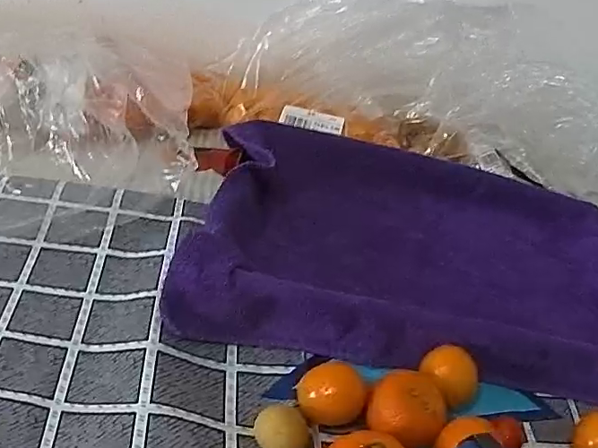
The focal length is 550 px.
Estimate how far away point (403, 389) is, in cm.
24.5
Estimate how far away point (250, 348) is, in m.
0.293
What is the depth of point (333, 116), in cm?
46.7
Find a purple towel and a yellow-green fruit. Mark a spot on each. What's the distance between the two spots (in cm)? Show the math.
Purple towel: at (335, 246), depth ~ 36.5 cm
Yellow-green fruit: at (281, 428), depth ~ 23.6 cm
Gap across the image ~ 10.1 cm
Depth gap = 36.5 - 23.6 = 12.9 cm
Straight-line distance = sqrt(gap across the image**2 + depth gap**2) = sqrt(10.1**2 + 12.9**2) = 16.4 cm
